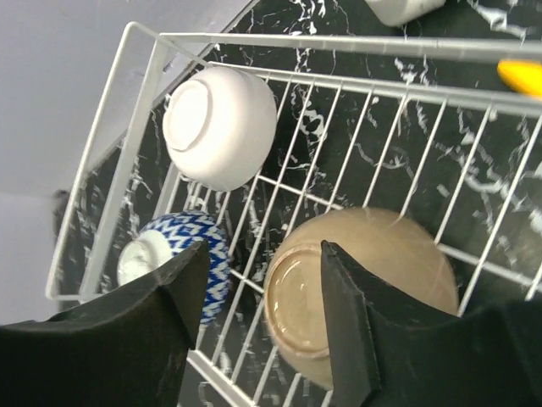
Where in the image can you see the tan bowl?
(384,254)

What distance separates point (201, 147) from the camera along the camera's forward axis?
29.2 centimetres

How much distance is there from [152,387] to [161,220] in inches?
10.40

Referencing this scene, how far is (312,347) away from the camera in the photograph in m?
0.181

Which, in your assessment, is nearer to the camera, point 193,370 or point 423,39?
point 423,39

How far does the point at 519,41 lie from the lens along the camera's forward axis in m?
0.238

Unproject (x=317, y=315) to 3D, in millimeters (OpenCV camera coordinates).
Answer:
(23, 56, 183)

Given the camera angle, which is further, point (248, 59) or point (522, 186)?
point (248, 59)

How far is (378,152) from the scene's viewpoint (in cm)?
29.3

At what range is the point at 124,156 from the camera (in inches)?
13.37

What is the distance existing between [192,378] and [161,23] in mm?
417

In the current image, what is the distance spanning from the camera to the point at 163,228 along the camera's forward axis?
0.319 meters

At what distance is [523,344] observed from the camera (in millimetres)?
31

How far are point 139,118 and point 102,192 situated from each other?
0.299 metres

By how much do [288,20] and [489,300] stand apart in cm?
31.7

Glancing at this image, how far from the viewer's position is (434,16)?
27.9 centimetres

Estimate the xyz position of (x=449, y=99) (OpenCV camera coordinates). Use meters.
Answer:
(0.128, -0.075, 0.260)

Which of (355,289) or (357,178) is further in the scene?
(357,178)
